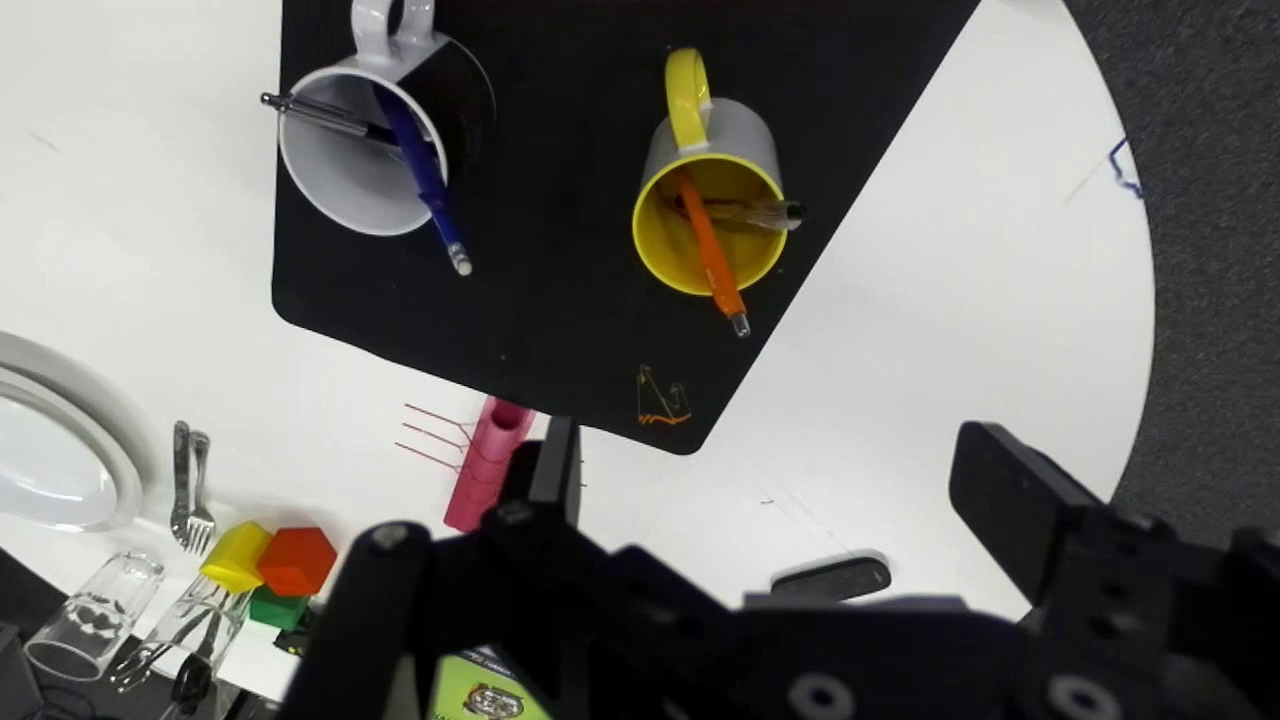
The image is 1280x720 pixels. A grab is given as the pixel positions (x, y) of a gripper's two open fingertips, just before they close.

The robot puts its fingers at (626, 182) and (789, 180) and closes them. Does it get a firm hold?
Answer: Yes

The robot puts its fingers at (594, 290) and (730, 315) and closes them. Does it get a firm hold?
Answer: No

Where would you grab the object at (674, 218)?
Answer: [[628, 176], [787, 195]]

